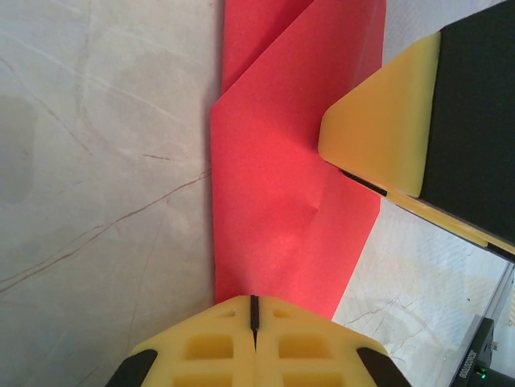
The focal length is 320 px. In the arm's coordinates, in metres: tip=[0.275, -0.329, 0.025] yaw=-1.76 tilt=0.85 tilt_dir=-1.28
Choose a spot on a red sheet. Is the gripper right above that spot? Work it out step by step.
Red sheet: at (294, 222)
Spot straight below the gripper: (238, 306)
Error right in the picture: about 0.022 m
Error up in the picture: about 0.025 m
Picture right, in the arm's axes = (cos(yaw), sin(yaw)) = (cos(-1.76), sin(-1.76)) = (-0.188, -0.982)
Picture up, in the arm's axes = (-sin(yaw), cos(yaw)) = (0.982, -0.188)
Move = error right * picture right + error up * picture up = 0.022 * (-0.188, -0.982) + 0.025 * (0.982, -0.188) = (0.020, -0.026) m
New position = tip + move = (0.275, -0.329) + (0.020, -0.026) = (0.295, -0.355) m
Length of the move = sqrt(0.020^2 + (-0.026)^2) = 0.033 m
Lined up (within 0.02 m)? 0.033 >= 0.02, so no
